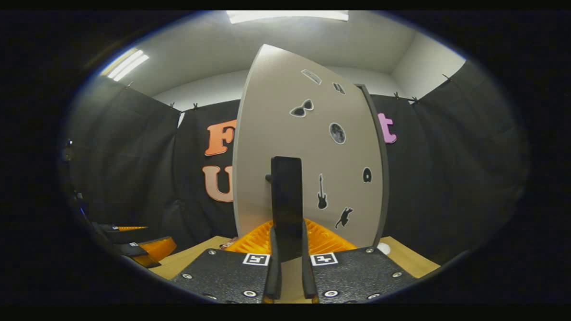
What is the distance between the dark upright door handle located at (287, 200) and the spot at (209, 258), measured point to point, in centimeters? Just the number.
8.3
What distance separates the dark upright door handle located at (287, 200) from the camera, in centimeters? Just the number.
12.5
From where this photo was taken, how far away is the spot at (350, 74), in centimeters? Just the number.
176.8
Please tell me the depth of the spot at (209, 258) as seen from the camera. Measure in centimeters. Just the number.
5.7
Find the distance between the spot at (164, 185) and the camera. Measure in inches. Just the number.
31.4
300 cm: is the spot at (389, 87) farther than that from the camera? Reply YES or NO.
NO
